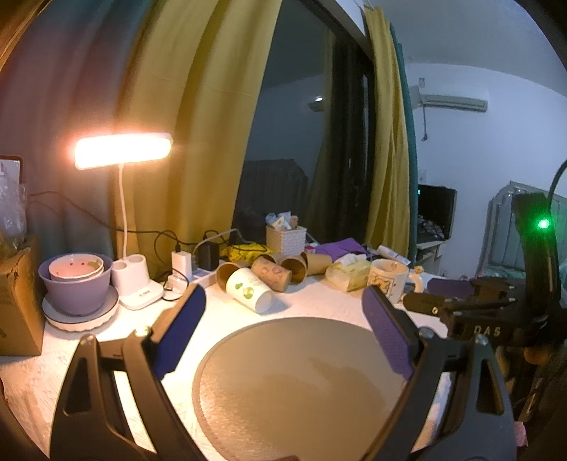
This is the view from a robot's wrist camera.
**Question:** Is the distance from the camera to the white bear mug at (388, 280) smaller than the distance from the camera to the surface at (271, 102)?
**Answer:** Yes

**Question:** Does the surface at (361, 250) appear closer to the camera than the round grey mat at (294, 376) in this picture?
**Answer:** No

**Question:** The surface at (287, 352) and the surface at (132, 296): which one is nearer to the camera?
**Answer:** surface at (287, 352)

